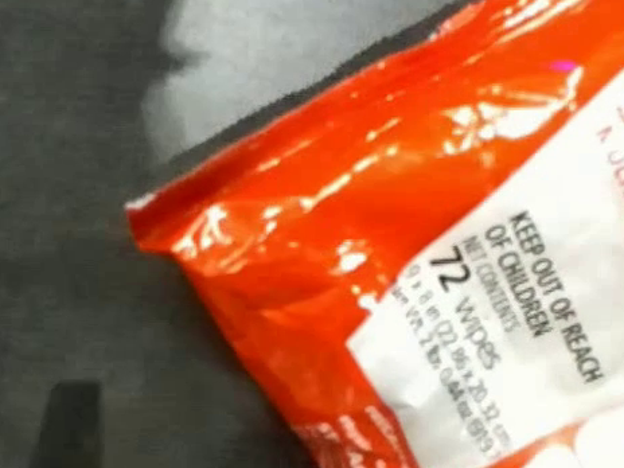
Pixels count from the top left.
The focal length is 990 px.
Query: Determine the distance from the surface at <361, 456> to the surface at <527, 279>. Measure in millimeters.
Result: About 48 millimeters
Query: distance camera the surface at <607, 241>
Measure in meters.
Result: About 0.198 meters
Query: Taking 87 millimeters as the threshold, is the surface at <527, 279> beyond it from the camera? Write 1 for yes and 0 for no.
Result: 1
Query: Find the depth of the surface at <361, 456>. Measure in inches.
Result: About 7.9 inches
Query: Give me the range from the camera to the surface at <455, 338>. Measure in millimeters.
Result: About 196 millimeters
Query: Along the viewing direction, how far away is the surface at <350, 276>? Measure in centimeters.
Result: About 18.9 centimeters
